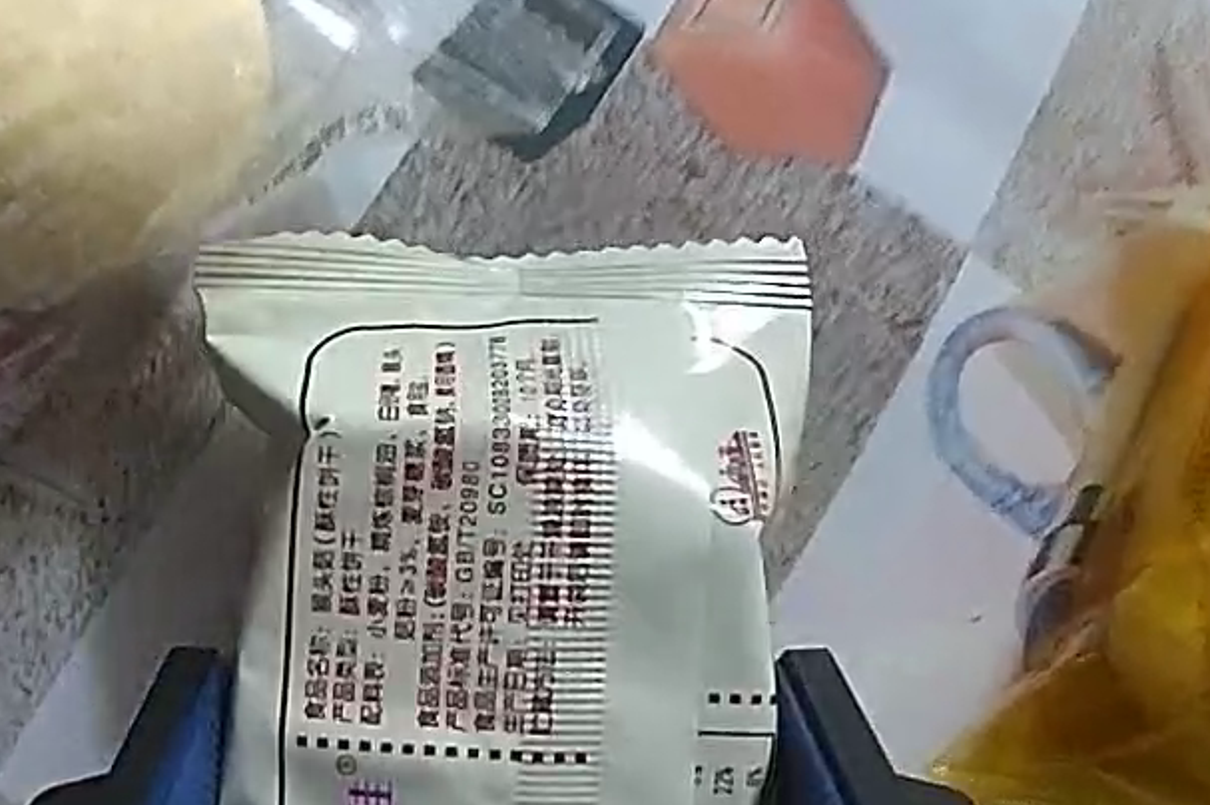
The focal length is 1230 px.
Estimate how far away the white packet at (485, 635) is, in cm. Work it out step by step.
Physical size ≈ 4.7 cm
Opposite edges: (243, 634), (769, 638)
Size in pixels = √((769 − 243)² + (638 − 634)²) = 526 px
Depth = focal length × physical size ÷ size in pixels = 1230 × 4.7 ÷ 526 = 11.0 cm
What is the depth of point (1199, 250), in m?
0.152
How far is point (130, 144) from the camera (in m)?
0.113
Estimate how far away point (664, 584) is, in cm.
10.7
